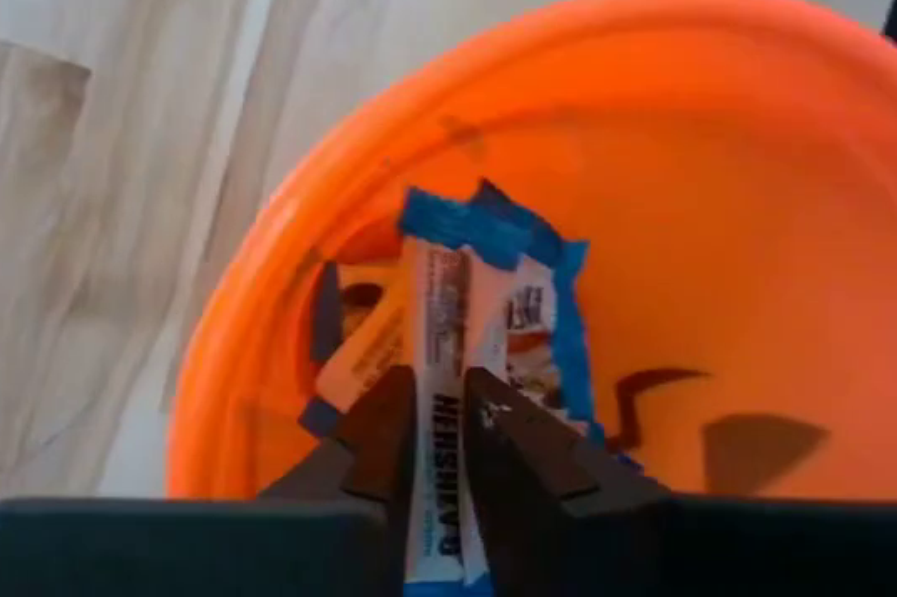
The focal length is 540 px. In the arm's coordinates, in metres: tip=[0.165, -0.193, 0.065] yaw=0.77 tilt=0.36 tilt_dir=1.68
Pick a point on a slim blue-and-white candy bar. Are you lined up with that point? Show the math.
Slim blue-and-white candy bar: at (439, 330)
Spot straight below the gripper: (371, 341)
Offset right in the picture ≈ -0.005 m (measured in the arm's xy plane; from this camera angle, the point appears right of the landing spot)
Offset up in the picture ≈ 0.015 m
Picture right, in the arm's axes = (cos(yaw), sin(yaw)) = (cos(0.77), sin(0.77)) = (0.718, 0.696)
Picture up, in the arm's axes = (-sin(yaw), cos(yaw)) = (-0.696, 0.718)
Move = offset right * picture right + offset up * picture up = -0.005 * (0.718, 0.696) + 0.015 * (-0.696, 0.718) = (-0.014, 0.007) m
Target = tip + move = (0.165, -0.193) + (-0.014, 0.007) = (0.151, -0.186) m
Distance to move = sqrt((-0.014)^2 + 0.007^2) = 0.016 m
Lined up (within 0.02 m)? 0.016 < 0.02, so yes
